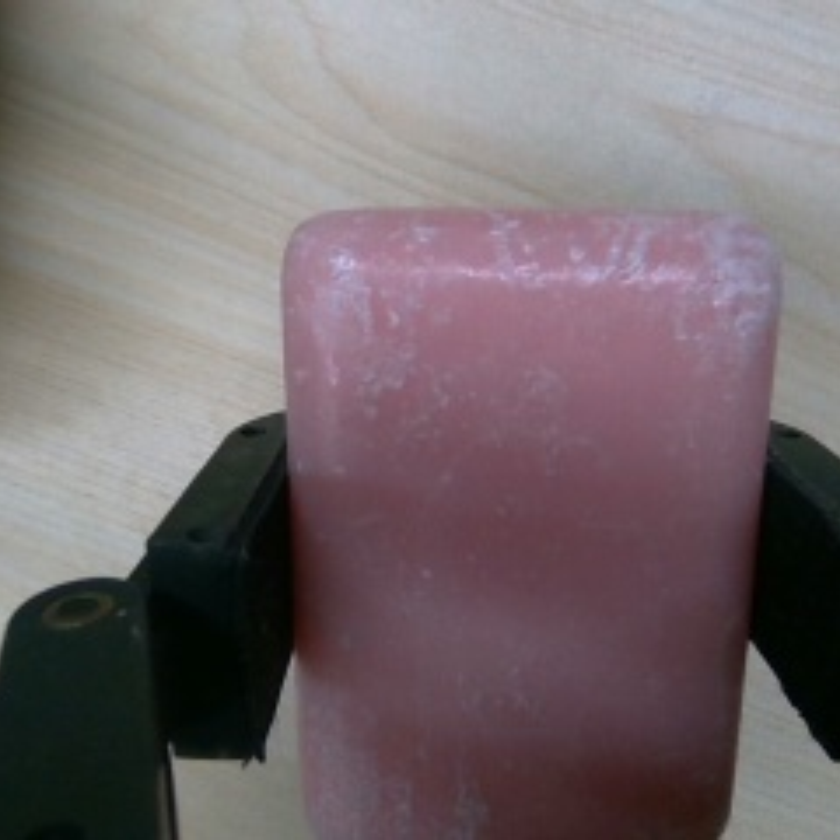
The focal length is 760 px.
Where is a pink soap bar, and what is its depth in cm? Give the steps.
Location: (526, 351)
Edges: (295, 525), (754, 525)
Span in the image = 754 - 295 = 459 px
Real span ≈ 4.9 cm
Depth = focal length * real span / span in the image = 760 * 4.9 / 459 = 8.1 cm
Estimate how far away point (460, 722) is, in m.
0.083
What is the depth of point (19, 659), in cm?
6.2
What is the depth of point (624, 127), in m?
0.141
